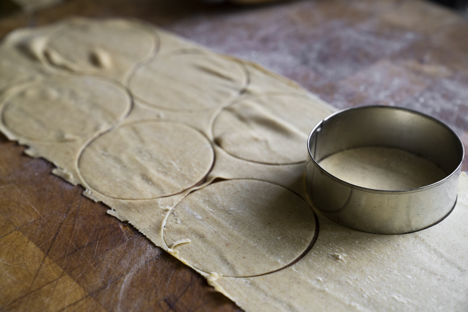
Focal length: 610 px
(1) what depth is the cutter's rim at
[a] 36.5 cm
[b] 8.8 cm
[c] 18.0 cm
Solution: [a]
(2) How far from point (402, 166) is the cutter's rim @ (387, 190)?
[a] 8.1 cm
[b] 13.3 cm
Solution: [a]
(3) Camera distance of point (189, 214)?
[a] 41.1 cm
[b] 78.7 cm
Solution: [a]
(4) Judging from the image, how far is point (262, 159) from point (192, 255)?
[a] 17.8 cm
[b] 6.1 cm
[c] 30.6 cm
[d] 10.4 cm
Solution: [d]
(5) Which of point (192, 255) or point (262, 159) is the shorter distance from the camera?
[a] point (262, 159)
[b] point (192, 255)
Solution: [b]
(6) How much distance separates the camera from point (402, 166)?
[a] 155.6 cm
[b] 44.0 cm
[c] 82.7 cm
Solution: [b]
